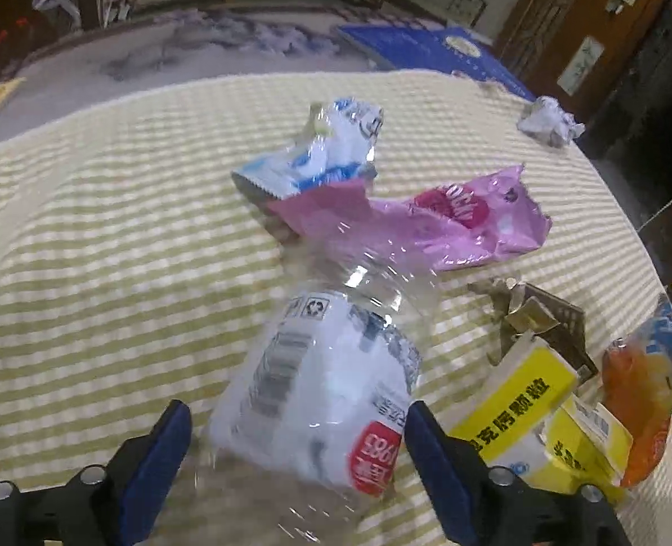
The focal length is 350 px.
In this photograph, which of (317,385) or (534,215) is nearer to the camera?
(317,385)

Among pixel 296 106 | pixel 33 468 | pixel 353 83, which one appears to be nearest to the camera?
pixel 33 468

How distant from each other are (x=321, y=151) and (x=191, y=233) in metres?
0.075

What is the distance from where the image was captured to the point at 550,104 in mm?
305

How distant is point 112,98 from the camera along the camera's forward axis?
0.681 feet

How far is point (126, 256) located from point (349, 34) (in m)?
0.347

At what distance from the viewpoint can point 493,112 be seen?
31.5 cm

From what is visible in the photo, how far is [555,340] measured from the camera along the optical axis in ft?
0.501

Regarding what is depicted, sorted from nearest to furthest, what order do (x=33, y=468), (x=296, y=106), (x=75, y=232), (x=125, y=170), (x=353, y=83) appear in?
(x=33, y=468) < (x=75, y=232) < (x=125, y=170) < (x=296, y=106) < (x=353, y=83)

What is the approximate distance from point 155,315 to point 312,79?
0.750 ft

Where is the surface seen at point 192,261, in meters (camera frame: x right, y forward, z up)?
(-0.067, 0.153, 0.007)

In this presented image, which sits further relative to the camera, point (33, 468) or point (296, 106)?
point (296, 106)

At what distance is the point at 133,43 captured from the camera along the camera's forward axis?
0.264 m

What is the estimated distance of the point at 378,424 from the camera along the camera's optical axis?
0.097 metres

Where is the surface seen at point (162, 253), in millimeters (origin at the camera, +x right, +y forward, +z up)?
(-82, 151, 11)

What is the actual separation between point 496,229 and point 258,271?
0.131 m

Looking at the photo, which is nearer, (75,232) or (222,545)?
(222,545)

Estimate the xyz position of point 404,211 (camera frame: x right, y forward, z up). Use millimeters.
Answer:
(29, 142, 26)

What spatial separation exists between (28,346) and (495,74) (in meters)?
0.559

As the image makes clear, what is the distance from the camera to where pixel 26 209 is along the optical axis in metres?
0.139

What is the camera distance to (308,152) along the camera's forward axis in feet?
0.527

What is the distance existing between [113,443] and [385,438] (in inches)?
4.15

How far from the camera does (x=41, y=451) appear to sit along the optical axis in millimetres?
90
